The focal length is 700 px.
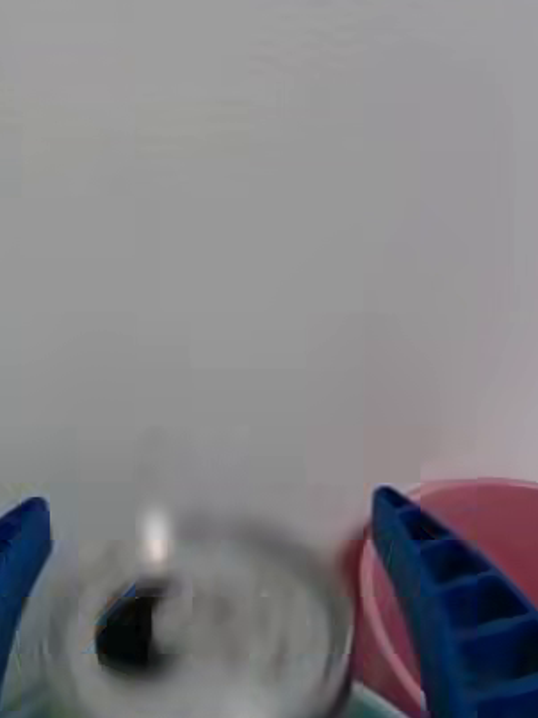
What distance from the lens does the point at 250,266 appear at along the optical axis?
0.211m

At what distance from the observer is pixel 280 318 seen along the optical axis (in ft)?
0.752

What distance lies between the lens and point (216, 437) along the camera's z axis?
23.3 centimetres

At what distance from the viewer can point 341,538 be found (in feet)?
1.007

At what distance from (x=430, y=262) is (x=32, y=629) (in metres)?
0.188

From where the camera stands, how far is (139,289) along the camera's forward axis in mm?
188

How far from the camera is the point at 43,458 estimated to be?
7.51 inches

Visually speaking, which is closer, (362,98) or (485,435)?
(362,98)

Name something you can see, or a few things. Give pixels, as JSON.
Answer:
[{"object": "can", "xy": [198, 660]}]

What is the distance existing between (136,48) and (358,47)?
7.5cm

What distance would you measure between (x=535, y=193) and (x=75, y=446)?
217mm

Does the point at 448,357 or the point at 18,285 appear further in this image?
the point at 448,357

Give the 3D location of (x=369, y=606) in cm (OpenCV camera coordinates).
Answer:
(3.9, 9.6, 28.3)

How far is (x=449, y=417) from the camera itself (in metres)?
0.330

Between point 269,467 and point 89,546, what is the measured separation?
7.2 cm

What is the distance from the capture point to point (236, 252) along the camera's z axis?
0.205 metres

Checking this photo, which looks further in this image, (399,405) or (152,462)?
(399,405)

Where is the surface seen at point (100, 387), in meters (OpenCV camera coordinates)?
(-0.047, 0.008, 0.193)
